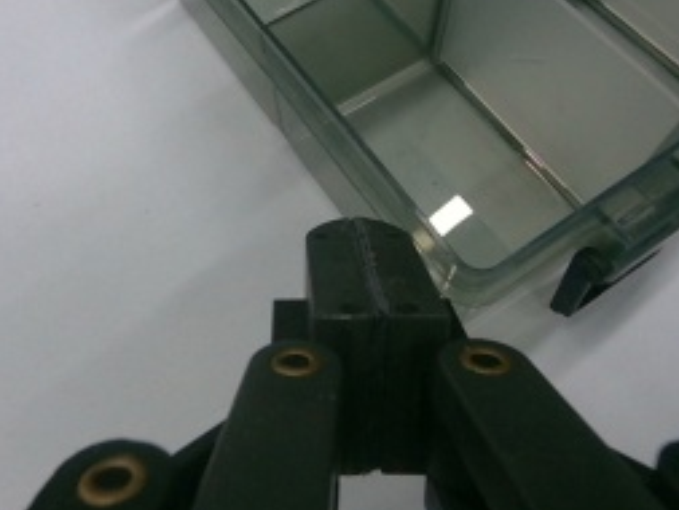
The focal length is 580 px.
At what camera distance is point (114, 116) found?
6.04 inches

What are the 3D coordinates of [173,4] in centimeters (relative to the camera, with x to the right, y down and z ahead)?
(-5.0, -7.6, 17.0)

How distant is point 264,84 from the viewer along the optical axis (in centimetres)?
14.2

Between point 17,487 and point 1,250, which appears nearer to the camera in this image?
point 17,487

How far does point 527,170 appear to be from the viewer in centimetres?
14.5

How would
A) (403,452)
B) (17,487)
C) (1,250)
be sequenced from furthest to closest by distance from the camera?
(1,250) > (17,487) > (403,452)

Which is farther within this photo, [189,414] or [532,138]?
[532,138]

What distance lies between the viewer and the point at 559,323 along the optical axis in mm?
131

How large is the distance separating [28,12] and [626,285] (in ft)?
0.597

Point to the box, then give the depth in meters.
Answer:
(530, 55), 0.133 meters

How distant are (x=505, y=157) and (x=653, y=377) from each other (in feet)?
0.193

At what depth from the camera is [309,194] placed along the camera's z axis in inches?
5.66

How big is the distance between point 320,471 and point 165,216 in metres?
0.104

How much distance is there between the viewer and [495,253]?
0.137m

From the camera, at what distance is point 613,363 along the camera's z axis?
127mm

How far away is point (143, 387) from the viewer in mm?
125

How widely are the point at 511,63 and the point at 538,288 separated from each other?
53 millimetres

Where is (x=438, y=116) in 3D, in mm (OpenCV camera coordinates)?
(25, -36, 150)
